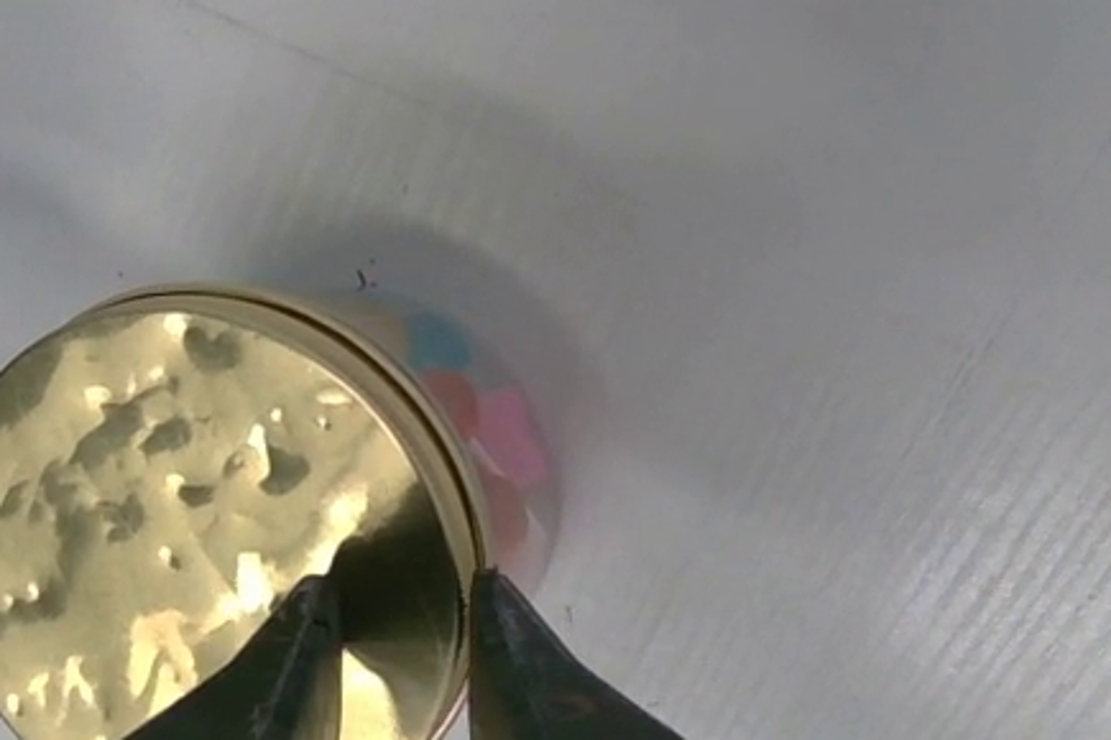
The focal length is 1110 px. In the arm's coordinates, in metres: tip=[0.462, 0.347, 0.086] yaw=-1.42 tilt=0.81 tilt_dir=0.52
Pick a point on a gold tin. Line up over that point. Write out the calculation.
Gold tin: at (208, 452)
Going straight down, the gripper lands at: (407, 596)
Error right in the picture ≈ -0.030 m
Error up in the picture ≈ 0.019 m
Picture right, in the arm's axes = (cos(yaw), sin(yaw)) = (cos(-1.42), sin(-1.42)) = (0.150, -0.989)
Picture up, in the arm's axes = (-sin(yaw), cos(yaw)) = (0.989, 0.150)
Move = error right × picture right + error up × picture up = -0.030 × (0.150, -0.989) + 0.019 × (0.989, 0.150) = (0.014, 0.033) m
Goal = tip + move = (0.462, 0.347) + (0.014, 0.033) = (0.476, 0.380) m
Length of the move = √(0.014² + 0.033²) = 0.036 m
Lined up to begin with (within 0.02 m)? 0.036 ≥ 0.02, so no
